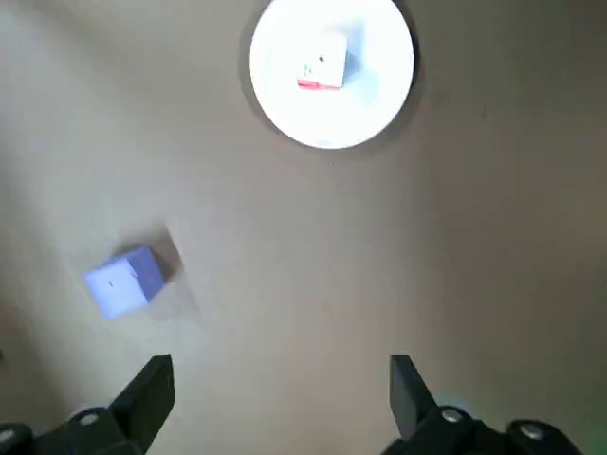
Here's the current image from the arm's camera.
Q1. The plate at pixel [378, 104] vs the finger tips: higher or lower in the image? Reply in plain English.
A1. In the image, the plate at pixel [378, 104] appears higher than the finger tips.

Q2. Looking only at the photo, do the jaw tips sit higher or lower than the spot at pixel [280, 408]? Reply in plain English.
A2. The jaw tips are higher in the photo.

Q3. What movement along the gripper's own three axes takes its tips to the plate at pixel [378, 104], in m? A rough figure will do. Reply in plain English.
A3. 0.09 meters right, 0.17 meters up and 0.29 meters forward to reach the plate.

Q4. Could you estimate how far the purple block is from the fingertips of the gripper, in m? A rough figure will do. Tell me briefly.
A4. roughly 0.33 meters

